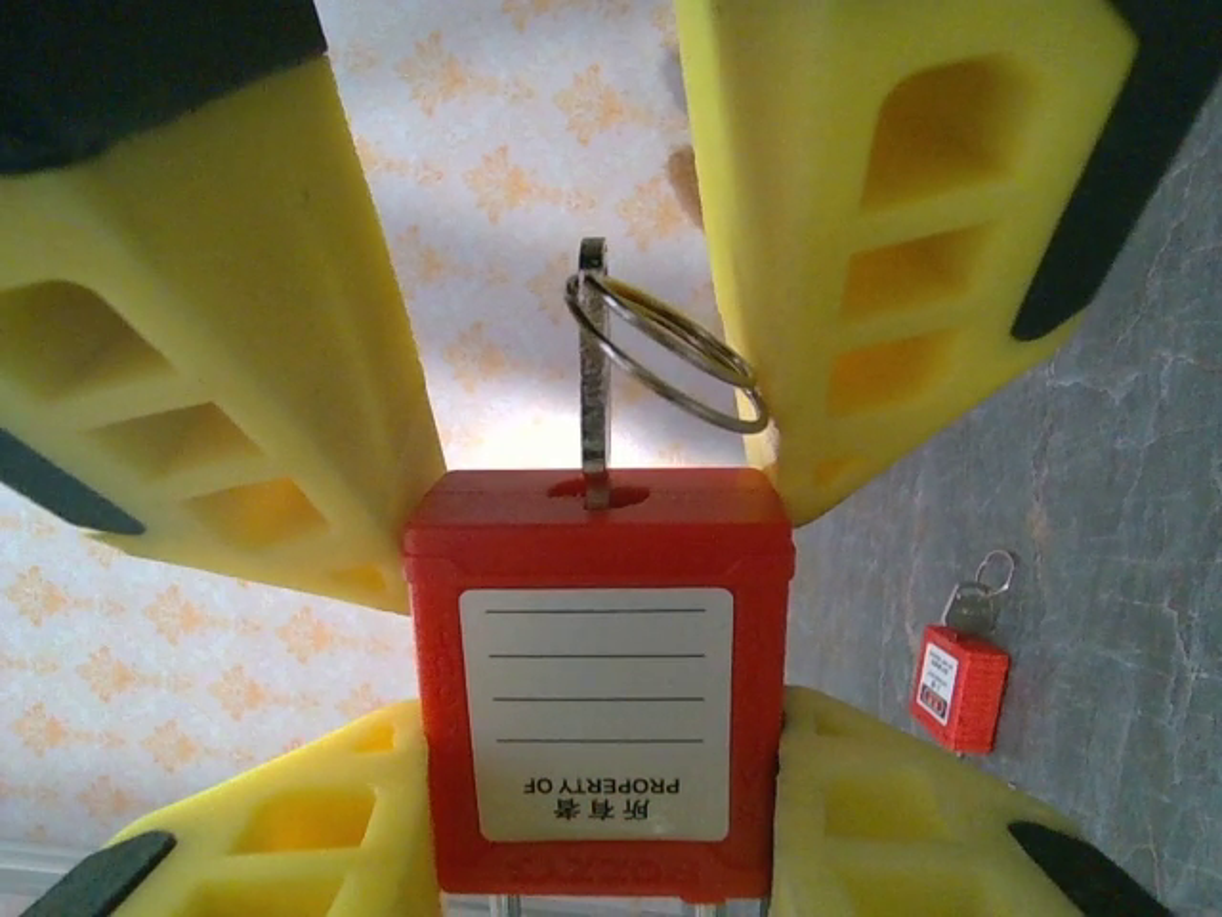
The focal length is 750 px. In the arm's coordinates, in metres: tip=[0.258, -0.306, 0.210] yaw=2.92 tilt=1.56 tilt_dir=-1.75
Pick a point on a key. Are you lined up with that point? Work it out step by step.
Key: pixel (594, 381)
Where the gripper would land, going straight down: right of the picture
Error right in the picture ≈ 0.045 m, after correcting for the viewing angle (in raw pixels, the point is left of the landing spot)
Error up in the picture ≈ 0.003 m
Picture right, in the arm's axes = (cos(yaw), sin(yaw)) = (cos(2.92), sin(2.92)) = (-0.976, 0.220)
Picture up, in the arm's axes = (-sin(yaw), cos(yaw)) = (-0.220, -0.976)
Move = error right * picture right + error up * picture up = 0.045 * (-0.976, 0.220) + 0.003 * (-0.220, -0.976) = (-0.045, 0.007) m
Goal = tip + move = (0.258, -0.306) + (-0.045, 0.007) = (0.213, -0.299) m
Distance to move = sqrt((-0.045)^2 + 0.007^2) = 0.046 m
Lined up (within 0.02 m)? 0.046 >= 0.02, so no
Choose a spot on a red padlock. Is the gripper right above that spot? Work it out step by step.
Red padlock: pixel (594, 669)
Where the gripper would land, going straight down: right of the picture
Error right in the picture ≈ 0.022 m, after correcting for the viewing angle (in raw pixels, the point is left of the landing spot)
Error up in the picture ≈ -0.010 m
Picture right, in the arm's axes = (cos(yaw), sin(yaw)) = (cos(2.92), sin(2.92)) = (-0.976, 0.220)
Picture up, in the arm's axes = (-sin(yaw), cos(yaw)) = (-0.220, -0.976)
Move = error right * picture right + error up * picture up = 0.022 * (-0.976, 0.220) + (-0.010) * (-0.220, -0.976) = (-0.019, 0.015) m
Goal = tip + move = (0.258, -0.306) + (-0.019, 0.015) = (0.239, -0.291) m
Distance to move = sqrt((-0.019)^2 + 0.015^2) = 0.024 m
Lined up (within 0.02 m)? 0.024 >= 0.02, so no
